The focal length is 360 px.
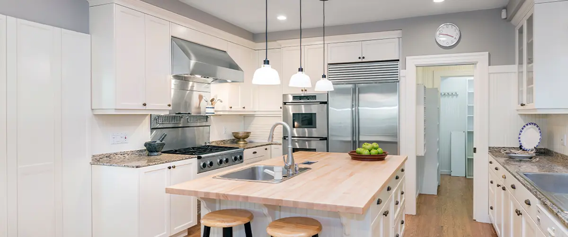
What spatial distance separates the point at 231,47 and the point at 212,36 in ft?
1.56

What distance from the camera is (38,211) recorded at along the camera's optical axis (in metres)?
2.90

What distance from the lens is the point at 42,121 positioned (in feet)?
9.63

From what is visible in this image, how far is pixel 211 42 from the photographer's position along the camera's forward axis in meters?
4.60

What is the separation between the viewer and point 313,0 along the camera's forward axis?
3967 mm

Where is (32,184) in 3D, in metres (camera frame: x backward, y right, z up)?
(-2.86, -1.98, -0.52)

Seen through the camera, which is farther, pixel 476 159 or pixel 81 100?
pixel 476 159

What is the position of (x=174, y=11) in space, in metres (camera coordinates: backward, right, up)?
(-4.02, -1.21, 1.19)

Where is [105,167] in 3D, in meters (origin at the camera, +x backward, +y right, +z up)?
(-3.27, -1.61, -0.44)

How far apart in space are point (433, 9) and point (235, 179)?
10.8 feet

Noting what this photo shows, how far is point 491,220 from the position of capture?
4164 mm

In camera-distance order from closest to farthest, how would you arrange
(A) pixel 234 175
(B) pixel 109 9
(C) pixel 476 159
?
(A) pixel 234 175
(B) pixel 109 9
(C) pixel 476 159

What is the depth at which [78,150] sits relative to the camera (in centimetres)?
324

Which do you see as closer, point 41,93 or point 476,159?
point 41,93

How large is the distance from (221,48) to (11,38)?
8.01 ft

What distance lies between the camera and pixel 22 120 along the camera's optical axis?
2789 millimetres

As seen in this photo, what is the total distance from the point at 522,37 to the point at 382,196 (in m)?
2.66

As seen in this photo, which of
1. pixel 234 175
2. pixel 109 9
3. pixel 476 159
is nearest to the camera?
pixel 234 175

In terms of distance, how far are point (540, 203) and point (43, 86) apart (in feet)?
11.8

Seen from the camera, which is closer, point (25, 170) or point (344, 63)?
point (25, 170)

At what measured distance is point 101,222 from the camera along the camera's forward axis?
3291mm

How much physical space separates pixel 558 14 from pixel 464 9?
1.31m

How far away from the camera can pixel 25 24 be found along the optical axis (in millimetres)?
2812
